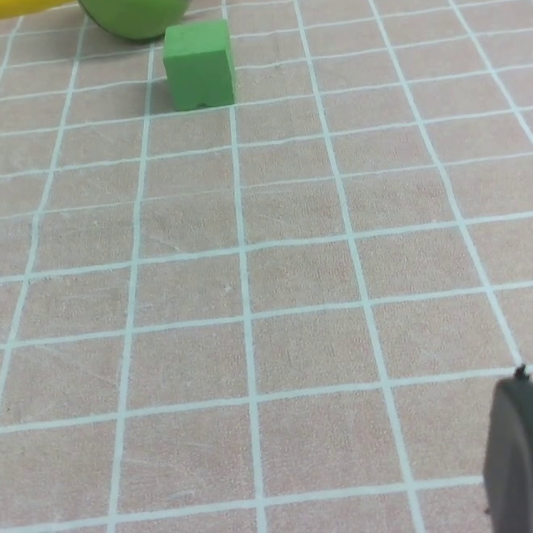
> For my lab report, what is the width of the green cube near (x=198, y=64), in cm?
It's about 3.6 centimetres across.
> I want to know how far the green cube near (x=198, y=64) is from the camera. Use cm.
Its depth is about 39.9 centimetres.
